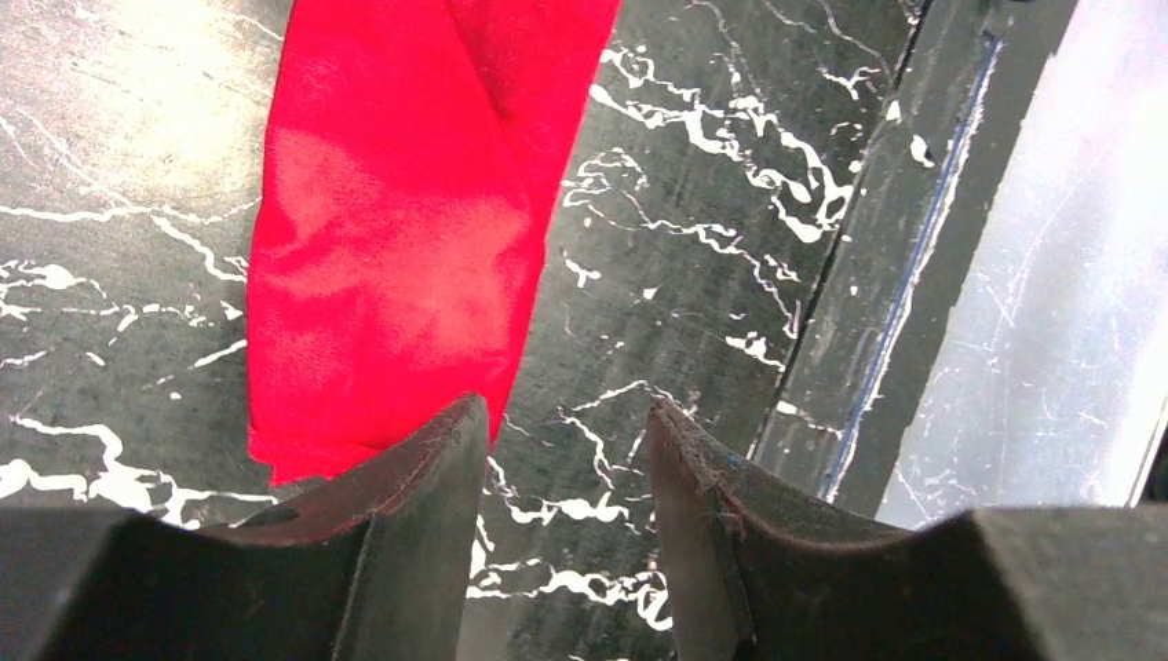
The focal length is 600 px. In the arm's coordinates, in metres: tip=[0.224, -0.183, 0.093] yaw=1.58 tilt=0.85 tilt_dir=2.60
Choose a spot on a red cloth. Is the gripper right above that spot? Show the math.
Red cloth: pixel (427, 103)
Where the gripper would land: (471, 358)
Offset right in the image ≈ -0.011 m
Offset up in the image ≈ 0.082 m
Image right, in the arm's axes = (cos(yaw), sin(yaw)) = (cos(1.58), sin(1.58)) = (-0.009, 1.000)
Image up, in the arm's axes = (-sin(yaw), cos(yaw)) = (-1.000, -0.009)
Move = offset right × image right + offset up × image up = -0.011 × (-0.009, 1.000) + 0.082 × (-1.000, -0.009) = (-0.082, -0.012) m
Target = tip + move = (0.224, -0.183) + (-0.082, -0.012) = (0.142, -0.195) m
Distance to move = √((-0.082)² + (-0.012)²) = 0.083 m
Lined up (within 0.02 m)? 0.083 ≥ 0.02, so no
